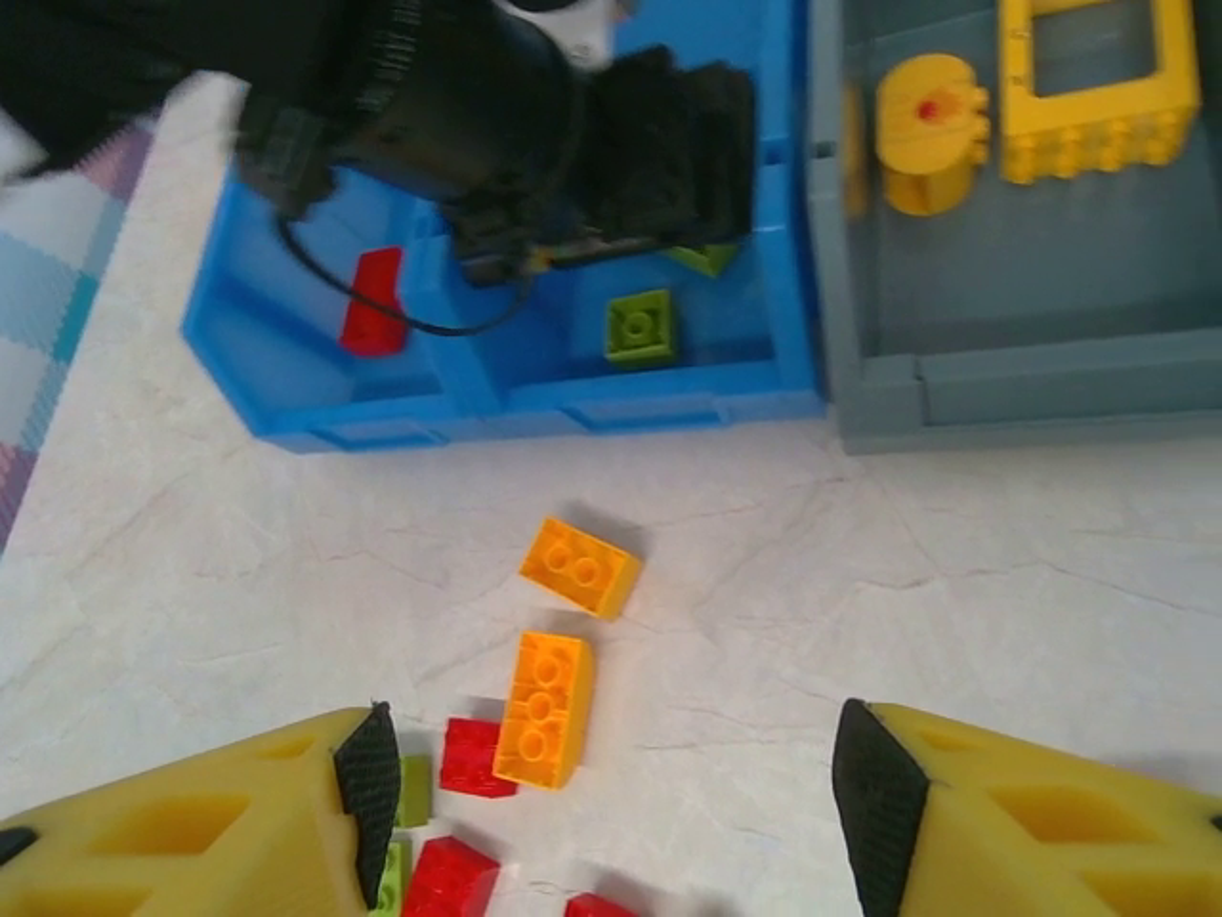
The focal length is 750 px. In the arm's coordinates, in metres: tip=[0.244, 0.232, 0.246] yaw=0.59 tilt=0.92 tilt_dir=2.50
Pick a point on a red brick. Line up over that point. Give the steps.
Red brick: pixel (375, 333)
Spot straight below the gripper: (854, 761)
Error right in the picture ≈ -0.241 m
Error up in the picture ≈ 0.239 m
Picture right, in the arm's axes = (cos(yaw), sin(yaw)) = (cos(0.59), sin(0.59)) = (0.831, 0.556)
Picture up, in the arm's axes = (-sin(yaw), cos(yaw)) = (-0.556, 0.831)
Move = error right · picture right + error up · picture up = -0.241 · (0.831, 0.556) + 0.239 · (-0.556, 0.831) = (-0.333, 0.065) m
New position = tip + move = (0.244, 0.232) + (-0.333, 0.065) = (-0.089, 0.297) m
Distance to move = √((-0.333)² + 0.065²) = 0.339 m
Lined up to begin with (within 0.02 m)? 0.339 ≥ 0.02, so no
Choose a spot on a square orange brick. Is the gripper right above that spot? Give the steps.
Square orange brick: pixel (579, 564)
Spot straight below the gripper: (854, 761)
Error right in the picture ≈ -0.108 m
Error up in the picture ≈ 0.085 m
Picture right, in the arm's axes = (cos(yaw), sin(yaw)) = (cos(0.59), sin(0.59)) = (0.831, 0.556)
Picture up, in the arm's axes = (-sin(yaw), cos(yaw)) = (-0.556, 0.831)
Move = error right · picture right + error up · picture up = -0.108 · (0.831, 0.556) + 0.085 · (-0.556, 0.831) = (-0.137, 0.011) m
New position = tip + move = (0.244, 0.232) + (-0.137, 0.011) = (0.107, 0.243) m
Distance to move = √((-0.137)² + 0.011²) = 0.137 m
Lined up (within 0.02 m)? 0.137 ≥ 0.02, so no
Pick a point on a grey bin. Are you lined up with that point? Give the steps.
Grey bin: pixel (1068, 394)
Spot straight below the gripper: (854, 761)
Error right in the picture ≈ 0.091 m
Error up in the picture ≈ 0.112 m
Picture right, in the arm's axes = (cos(yaw), sin(yaw)) = (cos(0.59), sin(0.59)) = (0.831, 0.556)
Picture up, in the arm's axes = (-sin(yaw), cos(yaw)) = (-0.556, 0.831)
Move = error right · picture right + error up · picture up = 0.091 · (0.831, 0.556) + 0.112 · (-0.556, 0.831) = (0.013, 0.144) m
New position = tip + move = (0.244, 0.232) + (0.013, 0.144) = (0.257, 0.376) m
Distance to move = √(0.013² + 0.144²) = 0.145 m
Lined up (within 0.02 m)? 0.145 ≥ 0.02, so no
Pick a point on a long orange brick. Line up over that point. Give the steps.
Long orange brick: pixel (545, 709)
Spot straight below the gripper: (854, 761)
Error right in the picture ≈ -0.126 m
Error up in the picture ≈ 0.023 m
Picture right, in the arm's axes = (cos(yaw), sin(yaw)) = (cos(0.59), sin(0.59)) = (0.831, 0.556)
Picture up, in the arm's axes = (-sin(yaw), cos(yaw)) = (-0.556, 0.831)
Move = error right · picture right + error up · picture up = -0.126 · (0.831, 0.556) + 0.023 · (-0.556, 0.831) = (-0.117, -0.051) m
New position = tip + move = (0.244, 0.232) + (-0.117, -0.051) = (0.127, 0.181) m
Distance to move = √((-0.117)² + (-0.051)²) = 0.128 m
Lined up to begin with (within 0.02 m)? 0.128 ≥ 0.02, so no
